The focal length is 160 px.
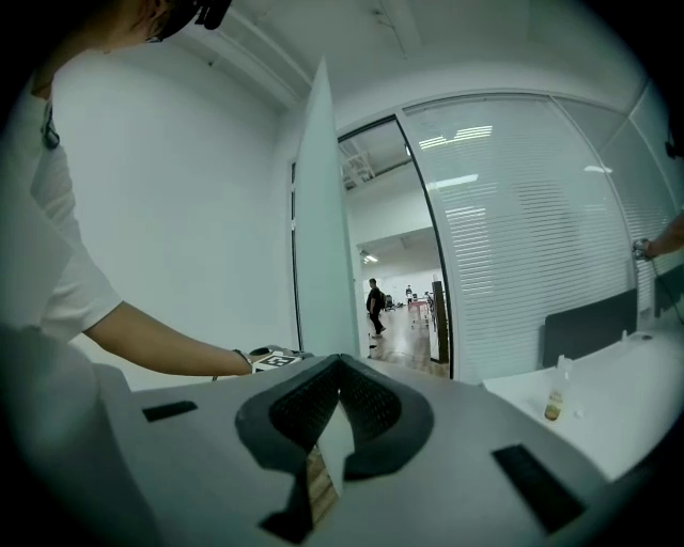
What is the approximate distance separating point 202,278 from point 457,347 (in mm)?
1347

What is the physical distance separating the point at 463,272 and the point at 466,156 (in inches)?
23.72

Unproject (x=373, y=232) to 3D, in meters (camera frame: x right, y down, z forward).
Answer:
(0.528, -0.690, 2.602)

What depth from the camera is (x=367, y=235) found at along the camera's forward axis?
2655mm

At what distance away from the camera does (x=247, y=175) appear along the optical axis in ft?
3.473

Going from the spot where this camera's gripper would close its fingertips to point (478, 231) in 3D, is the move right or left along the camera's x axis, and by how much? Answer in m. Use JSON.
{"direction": "right", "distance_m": 0.610}

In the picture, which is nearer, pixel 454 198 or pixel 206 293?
pixel 454 198

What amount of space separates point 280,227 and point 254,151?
804 millimetres

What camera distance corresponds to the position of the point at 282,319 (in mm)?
1055

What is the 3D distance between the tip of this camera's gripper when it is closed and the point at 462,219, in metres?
0.804

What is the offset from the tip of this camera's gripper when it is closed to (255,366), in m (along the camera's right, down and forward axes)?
(-0.155, 0.123, 0.152)

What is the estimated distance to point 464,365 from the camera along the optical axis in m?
0.554

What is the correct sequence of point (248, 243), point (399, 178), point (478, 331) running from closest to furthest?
point (478, 331) → point (248, 243) → point (399, 178)

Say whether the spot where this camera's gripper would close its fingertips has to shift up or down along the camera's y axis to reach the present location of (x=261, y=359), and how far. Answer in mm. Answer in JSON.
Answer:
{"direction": "down", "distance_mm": 122}

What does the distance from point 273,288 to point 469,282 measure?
1176 millimetres

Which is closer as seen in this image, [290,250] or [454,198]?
[454,198]

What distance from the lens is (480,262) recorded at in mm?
569

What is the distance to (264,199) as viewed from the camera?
1199 mm

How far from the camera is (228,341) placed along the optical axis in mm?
819

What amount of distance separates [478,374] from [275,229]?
4.946ft

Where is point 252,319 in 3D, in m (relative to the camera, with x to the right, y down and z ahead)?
(-0.599, 0.311, 0.985)

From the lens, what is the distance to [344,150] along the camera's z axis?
202.5cm

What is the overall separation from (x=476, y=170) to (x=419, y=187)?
1.977 m

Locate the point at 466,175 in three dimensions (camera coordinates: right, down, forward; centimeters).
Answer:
(60.4, -47.6, 59.3)

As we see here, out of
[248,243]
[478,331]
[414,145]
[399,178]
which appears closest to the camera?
[478,331]

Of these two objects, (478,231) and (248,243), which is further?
(248,243)

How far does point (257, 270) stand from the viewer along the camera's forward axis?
42.26 inches
